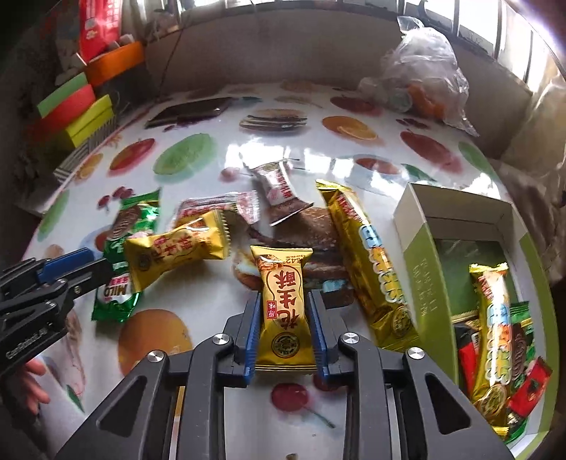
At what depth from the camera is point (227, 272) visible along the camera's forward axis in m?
0.142

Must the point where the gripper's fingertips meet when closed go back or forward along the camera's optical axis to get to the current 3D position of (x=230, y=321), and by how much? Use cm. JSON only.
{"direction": "back", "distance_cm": 3.7}

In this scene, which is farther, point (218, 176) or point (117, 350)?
point (218, 176)

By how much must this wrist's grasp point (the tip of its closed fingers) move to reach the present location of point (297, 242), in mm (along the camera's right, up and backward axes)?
(10, 35, -24)

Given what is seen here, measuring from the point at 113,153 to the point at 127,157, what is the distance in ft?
0.218

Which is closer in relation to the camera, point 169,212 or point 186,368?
point 186,368

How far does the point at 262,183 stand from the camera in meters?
0.176

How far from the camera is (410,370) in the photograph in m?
0.055

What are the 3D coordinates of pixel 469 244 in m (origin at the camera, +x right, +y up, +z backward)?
(0.166, -0.003, -0.141)

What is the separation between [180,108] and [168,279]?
35.9cm

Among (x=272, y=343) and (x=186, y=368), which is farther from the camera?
(x=272, y=343)

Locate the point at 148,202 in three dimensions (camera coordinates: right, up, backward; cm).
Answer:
(-12.3, 3.5, -17.2)

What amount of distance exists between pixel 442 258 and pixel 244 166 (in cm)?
19.9

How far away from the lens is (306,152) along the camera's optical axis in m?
0.218

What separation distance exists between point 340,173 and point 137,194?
0.706ft

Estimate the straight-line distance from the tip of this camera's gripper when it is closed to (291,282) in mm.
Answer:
21

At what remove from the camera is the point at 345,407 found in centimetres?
9.0

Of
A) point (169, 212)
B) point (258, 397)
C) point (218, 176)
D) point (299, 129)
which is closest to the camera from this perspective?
point (258, 397)

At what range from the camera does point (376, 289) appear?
0.109 m

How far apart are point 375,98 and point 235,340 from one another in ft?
1.419

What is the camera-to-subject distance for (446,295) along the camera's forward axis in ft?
0.283

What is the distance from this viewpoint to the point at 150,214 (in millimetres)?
165

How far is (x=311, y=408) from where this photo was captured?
0.092m

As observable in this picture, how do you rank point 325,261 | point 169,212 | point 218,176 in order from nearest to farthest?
point 325,261
point 169,212
point 218,176

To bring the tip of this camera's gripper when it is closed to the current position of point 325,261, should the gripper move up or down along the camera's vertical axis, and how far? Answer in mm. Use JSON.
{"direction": "up", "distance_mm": 22}

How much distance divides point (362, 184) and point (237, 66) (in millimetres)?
463

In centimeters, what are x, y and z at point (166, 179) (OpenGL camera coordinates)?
(-12.6, 6.7, -20.7)
